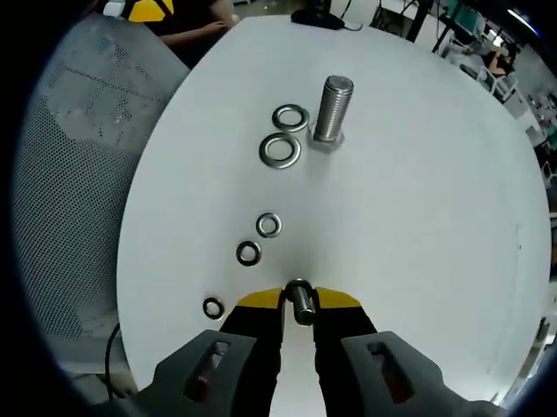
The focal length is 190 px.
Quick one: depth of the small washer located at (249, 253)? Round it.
around 14cm
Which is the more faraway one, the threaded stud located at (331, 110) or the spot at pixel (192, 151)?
the spot at pixel (192, 151)
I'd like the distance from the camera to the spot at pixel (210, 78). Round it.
around 19cm
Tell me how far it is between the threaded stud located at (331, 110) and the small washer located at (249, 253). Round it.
around 12cm
